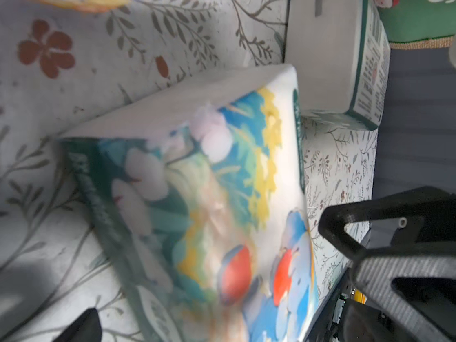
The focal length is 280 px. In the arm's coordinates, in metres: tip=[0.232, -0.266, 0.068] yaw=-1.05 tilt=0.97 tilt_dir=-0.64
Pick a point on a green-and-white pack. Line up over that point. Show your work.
Green-and-white pack: pixel (327, 47)
Going straight down, the gripper lands at: (222, 320)
Gap right in the image ≈ 0.137 m
Gap up in the image ≈ 0.113 m
Image right, in the arm's axes = (cos(yaw), sin(yaw)) = (cos(-1.05), sin(-1.05)) = (0.498, -0.867)
Image up, in the arm's axes = (-sin(yaw), cos(yaw)) = (0.867, 0.498)
Move = gap right × image right + gap up × image up = 0.137 × (0.498, -0.867) + 0.113 × (0.867, 0.498) = (0.166, -0.063) m
Target = tip + move = (0.232, -0.266) + (0.166, -0.063) = (0.398, -0.329) m
Length of the move = √(0.166² + (-0.063)²) = 0.178 m
Lined up already (within 0.02 m)? 0.178 ≥ 0.02, so no
